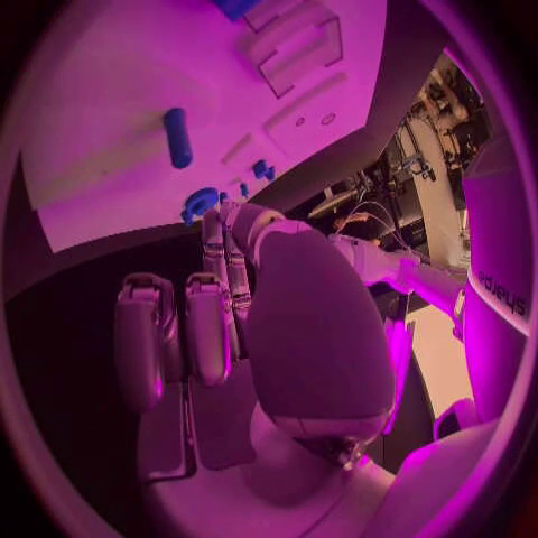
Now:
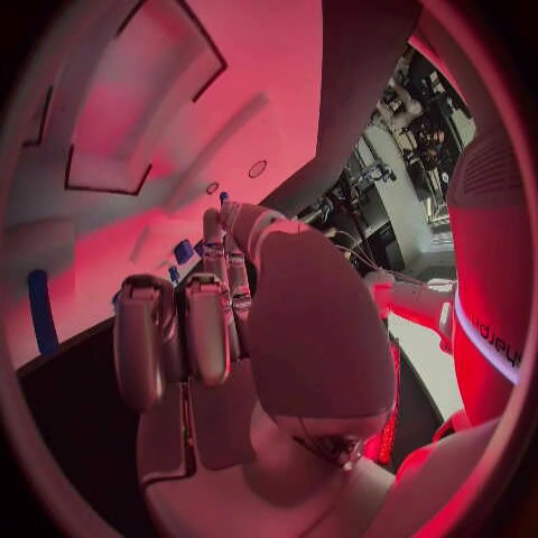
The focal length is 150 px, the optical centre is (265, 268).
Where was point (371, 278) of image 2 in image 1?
[398, 254]
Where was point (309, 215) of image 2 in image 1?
[343, 194]
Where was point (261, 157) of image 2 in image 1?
[333, 112]
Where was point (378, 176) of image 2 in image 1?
[417, 170]
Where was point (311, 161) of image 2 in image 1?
[361, 130]
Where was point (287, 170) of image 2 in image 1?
[343, 131]
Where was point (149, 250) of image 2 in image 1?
[238, 156]
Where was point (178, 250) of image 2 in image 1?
[258, 166]
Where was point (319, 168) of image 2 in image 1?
[366, 139]
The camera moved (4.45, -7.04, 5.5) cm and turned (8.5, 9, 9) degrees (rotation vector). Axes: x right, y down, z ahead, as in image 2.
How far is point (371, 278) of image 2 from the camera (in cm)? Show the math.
Same point in image 1: (398, 254)
Lens distortion: too large to triangulate
Estimated depth: about 43.1 cm
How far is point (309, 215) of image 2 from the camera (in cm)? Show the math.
Same point in image 1: (343, 194)
Lens distortion: too large to triangulate
Estimated depth: about 161.5 cm
